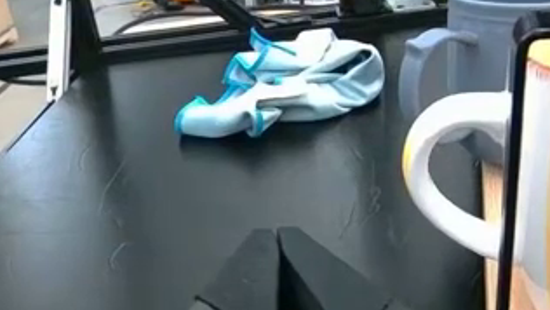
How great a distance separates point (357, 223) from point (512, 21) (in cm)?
14.7

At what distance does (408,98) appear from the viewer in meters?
0.276

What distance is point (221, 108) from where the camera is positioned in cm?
46.1

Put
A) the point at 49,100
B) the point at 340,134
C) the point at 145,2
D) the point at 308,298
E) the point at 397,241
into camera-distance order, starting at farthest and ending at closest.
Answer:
the point at 145,2, the point at 49,100, the point at 340,134, the point at 397,241, the point at 308,298

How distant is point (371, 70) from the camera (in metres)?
0.492

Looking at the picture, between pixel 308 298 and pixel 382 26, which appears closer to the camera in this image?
pixel 308 298

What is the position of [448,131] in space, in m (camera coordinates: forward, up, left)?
(0.187, 0.008, -0.055)

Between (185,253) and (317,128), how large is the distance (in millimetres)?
178

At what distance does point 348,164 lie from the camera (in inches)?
16.32

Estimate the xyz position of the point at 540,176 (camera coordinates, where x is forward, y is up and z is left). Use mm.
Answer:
(170, -6, -75)

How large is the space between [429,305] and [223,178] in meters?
0.181

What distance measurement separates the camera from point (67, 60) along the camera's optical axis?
2.080 ft

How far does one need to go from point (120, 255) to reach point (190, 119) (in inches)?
5.99

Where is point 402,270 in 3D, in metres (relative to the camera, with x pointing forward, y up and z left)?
(0.312, -0.062, -0.068)

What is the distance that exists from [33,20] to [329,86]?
3718mm

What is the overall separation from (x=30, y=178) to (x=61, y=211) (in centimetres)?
7.2

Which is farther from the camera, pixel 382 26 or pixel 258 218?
pixel 382 26

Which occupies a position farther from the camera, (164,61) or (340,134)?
(164,61)

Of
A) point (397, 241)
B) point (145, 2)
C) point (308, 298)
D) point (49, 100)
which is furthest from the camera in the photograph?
point (145, 2)

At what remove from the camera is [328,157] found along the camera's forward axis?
426 mm

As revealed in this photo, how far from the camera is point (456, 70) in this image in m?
0.281

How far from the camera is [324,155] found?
1.407ft

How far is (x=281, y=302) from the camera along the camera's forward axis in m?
0.087
